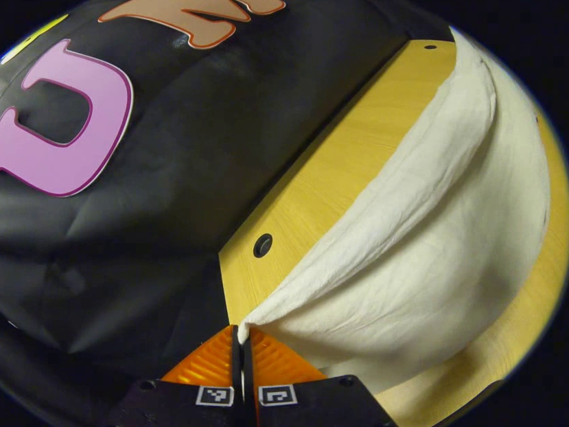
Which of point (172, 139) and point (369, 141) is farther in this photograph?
point (369, 141)

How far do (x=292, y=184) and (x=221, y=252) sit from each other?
25.7 cm

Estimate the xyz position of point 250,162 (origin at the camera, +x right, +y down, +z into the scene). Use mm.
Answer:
(-62, -111, 404)

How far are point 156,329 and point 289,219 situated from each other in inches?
17.61

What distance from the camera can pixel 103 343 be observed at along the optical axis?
29.2 centimetres

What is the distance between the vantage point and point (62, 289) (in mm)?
251

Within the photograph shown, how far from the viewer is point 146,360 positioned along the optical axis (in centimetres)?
36.5

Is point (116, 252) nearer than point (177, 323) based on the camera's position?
Yes

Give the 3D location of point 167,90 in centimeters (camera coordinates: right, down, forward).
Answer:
(-16.7, -22.6, 25.7)

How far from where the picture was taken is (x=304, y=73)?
0.36 meters

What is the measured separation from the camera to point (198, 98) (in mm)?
290

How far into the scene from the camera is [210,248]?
19.42 inches

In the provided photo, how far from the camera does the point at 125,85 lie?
8.37 inches

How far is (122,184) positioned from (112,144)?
0.08 m

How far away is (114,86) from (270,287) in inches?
17.74

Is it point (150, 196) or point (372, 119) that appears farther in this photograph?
point (372, 119)

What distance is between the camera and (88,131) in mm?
213

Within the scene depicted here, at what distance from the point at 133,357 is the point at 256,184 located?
584 mm

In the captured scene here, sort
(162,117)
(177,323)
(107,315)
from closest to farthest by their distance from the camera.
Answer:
(162,117) < (107,315) < (177,323)

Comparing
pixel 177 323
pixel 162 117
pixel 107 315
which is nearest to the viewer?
pixel 162 117

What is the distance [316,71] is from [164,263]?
1.873 ft

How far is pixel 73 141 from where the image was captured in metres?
0.20

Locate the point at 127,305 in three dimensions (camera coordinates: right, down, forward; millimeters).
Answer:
(-346, 232, 358)
